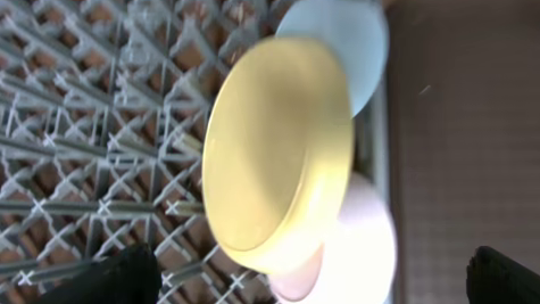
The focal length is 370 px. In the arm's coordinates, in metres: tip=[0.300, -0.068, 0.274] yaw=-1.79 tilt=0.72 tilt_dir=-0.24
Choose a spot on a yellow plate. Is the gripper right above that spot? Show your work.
Yellow plate: at (277, 152)
Going straight down, the gripper lands at: (305, 246)
Error right in the image ≈ -0.019 m
Error up in the image ≈ 0.058 m
Image right, in the arm's axes = (cos(yaw), sin(yaw)) = (cos(-1.79), sin(-1.79)) = (-0.217, -0.976)
Image up, in the arm's axes = (-sin(yaw), cos(yaw)) = (0.976, -0.217)
Move = error right × image right + error up × image up = -0.019 × (-0.217, -0.976) + 0.058 × (0.976, -0.217) = (0.061, 0.006) m
New position = tip + move = (0.300, -0.068) + (0.061, 0.006) = (0.361, -0.062) m
Length of the move = √(0.061² + 0.006²) = 0.061 m
Lined up (within 0.02 m)? 0.061 ≥ 0.02, so no
